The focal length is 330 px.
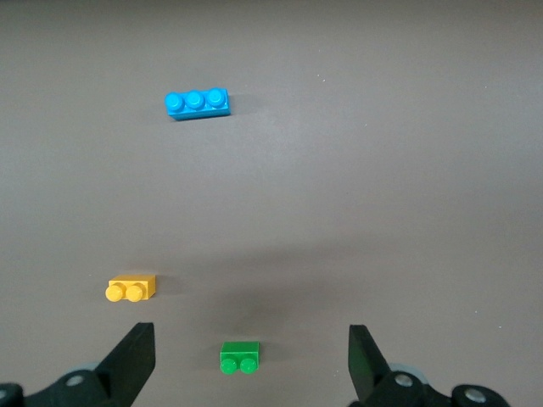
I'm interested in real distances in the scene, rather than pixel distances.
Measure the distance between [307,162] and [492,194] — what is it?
32.7 centimetres

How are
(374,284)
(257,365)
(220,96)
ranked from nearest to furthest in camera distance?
(220,96), (257,365), (374,284)

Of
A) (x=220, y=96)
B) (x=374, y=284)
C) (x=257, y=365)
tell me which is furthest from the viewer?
(x=374, y=284)

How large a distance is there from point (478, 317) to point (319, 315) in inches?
11.30

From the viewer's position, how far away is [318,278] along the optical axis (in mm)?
568

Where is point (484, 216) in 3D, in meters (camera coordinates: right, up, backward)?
(0.365, -0.016, -0.568)

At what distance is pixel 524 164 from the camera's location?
0.563m

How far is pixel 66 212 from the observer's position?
0.549 meters

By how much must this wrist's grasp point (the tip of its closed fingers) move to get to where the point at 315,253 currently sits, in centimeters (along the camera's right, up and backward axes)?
(8.1, -1.8, -40.1)

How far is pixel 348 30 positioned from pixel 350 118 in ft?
0.469

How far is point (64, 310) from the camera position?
22.09 inches

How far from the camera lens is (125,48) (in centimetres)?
53.2

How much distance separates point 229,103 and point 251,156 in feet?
0.308

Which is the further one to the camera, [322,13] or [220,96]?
[322,13]

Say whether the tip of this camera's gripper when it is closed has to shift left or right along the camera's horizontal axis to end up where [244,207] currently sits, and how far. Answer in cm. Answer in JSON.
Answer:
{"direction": "left", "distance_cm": 3.9}

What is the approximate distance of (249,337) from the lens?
573 millimetres

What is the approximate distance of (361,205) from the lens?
561 mm

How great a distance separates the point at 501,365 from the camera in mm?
590

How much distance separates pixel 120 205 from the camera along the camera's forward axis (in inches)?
21.66

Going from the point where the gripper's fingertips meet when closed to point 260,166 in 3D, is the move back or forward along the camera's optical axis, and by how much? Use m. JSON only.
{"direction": "forward", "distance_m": 0.388}

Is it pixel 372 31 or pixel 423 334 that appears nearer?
pixel 372 31

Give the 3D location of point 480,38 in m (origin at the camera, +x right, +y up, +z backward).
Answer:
(0.346, 0.283, -0.546)

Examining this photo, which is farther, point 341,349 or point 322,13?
point 341,349

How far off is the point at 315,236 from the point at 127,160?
0.339 m

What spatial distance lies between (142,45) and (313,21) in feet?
0.925

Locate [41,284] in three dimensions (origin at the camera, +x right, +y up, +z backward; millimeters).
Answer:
(-398, -132, -556)

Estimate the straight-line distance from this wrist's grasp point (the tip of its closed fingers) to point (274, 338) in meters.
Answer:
0.443
